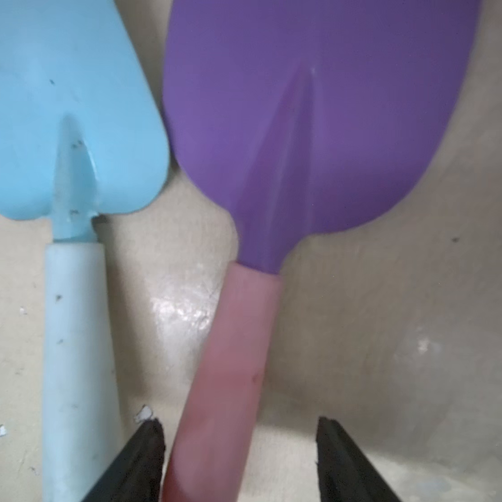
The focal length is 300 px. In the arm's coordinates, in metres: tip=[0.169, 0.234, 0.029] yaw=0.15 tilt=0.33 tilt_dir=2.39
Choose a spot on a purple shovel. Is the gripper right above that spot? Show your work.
Purple shovel: at (302, 140)
Spot straight below the gripper: (239, 441)
Gap right in the picture ≈ 0.016 m
Gap up in the picture ≈ 0.084 m
Picture right, in the arm's axes = (cos(yaw), sin(yaw)) = (cos(0.15), sin(0.15)) = (0.989, 0.149)
Picture up, in the arm's axes = (-sin(yaw), cos(yaw)) = (-0.149, 0.989)
Move = gap right · picture right + gap up · picture up = 0.016 · (0.989, 0.149) + 0.084 · (-0.149, 0.989) = (0.003, 0.085) m
New position = tip + move = (0.169, 0.234) + (0.003, 0.085) = (0.172, 0.319) m
Distance to move = √(0.003² + 0.085²) = 0.085 m
Lined up (within 0.02 m)? 0.085 ≥ 0.02, so no
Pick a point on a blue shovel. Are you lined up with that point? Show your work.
Blue shovel: at (44, 116)
Spot straight below the gripper: (239, 441)
Gap right in the picture ≈ -0.068 m
Gap up in the picture ≈ 0.093 m
Picture right, in the arm's axes = (cos(yaw), sin(yaw)) = (cos(0.15), sin(0.15)) = (0.989, 0.149)
Picture up, in the arm's axes = (-sin(yaw), cos(yaw)) = (-0.149, 0.989)
Move = gap right · picture right + gap up · picture up = -0.068 · (0.989, 0.149) + 0.093 · (-0.149, 0.989) = (-0.081, 0.082) m
New position = tip + move = (0.169, 0.234) + (-0.081, 0.082) = (0.088, 0.316) m
Distance to move = √((-0.081)² + 0.082²) = 0.115 m
Lined up (within 0.02 m)? 0.115 ≥ 0.02, so no
